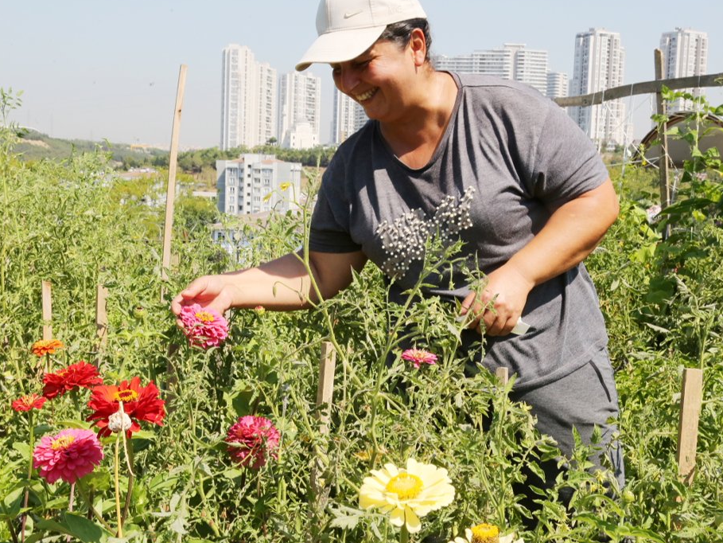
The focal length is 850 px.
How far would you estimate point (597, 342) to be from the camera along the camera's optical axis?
1.84 metres

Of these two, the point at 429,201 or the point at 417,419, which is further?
the point at 429,201

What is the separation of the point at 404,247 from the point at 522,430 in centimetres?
57

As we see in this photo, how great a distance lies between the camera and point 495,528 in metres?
0.99

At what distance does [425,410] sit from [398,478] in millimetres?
385

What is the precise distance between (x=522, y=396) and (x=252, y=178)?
6802 mm

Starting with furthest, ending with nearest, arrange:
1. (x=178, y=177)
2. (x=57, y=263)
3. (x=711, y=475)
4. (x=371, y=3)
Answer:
(x=178, y=177)
(x=57, y=263)
(x=371, y=3)
(x=711, y=475)

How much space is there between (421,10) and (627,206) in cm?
329

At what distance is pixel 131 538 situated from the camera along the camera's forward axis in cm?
130

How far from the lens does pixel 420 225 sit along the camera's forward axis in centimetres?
176

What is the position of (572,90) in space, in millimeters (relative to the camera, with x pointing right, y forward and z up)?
(5769, 23323, 4952)

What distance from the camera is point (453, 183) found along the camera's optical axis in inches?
68.5

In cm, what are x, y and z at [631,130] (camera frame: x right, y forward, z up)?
(270, 850, 140)

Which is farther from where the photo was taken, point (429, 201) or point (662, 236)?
point (662, 236)

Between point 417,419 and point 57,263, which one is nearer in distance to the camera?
point 417,419

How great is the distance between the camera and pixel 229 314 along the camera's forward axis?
1.82 metres

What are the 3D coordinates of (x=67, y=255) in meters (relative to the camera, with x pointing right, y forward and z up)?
(-0.89, 2.57, 0.05)

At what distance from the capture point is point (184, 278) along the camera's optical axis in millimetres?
2249

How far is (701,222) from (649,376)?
1.98m

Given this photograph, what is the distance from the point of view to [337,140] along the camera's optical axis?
2128 mm

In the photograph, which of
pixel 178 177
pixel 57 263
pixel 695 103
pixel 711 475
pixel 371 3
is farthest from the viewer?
pixel 178 177

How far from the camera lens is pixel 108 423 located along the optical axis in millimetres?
1224

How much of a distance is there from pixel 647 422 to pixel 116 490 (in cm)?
86
